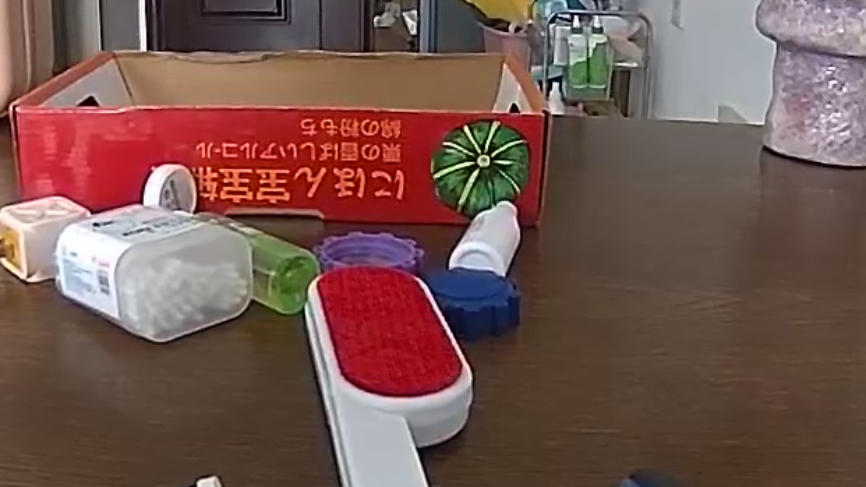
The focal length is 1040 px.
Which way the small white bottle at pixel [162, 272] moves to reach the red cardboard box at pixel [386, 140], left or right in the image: right.
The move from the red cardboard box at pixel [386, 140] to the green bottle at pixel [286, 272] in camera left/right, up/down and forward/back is 0.060 m left, 0.074 m down and 0.113 m back.
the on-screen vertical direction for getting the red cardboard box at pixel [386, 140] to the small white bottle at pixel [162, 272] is down
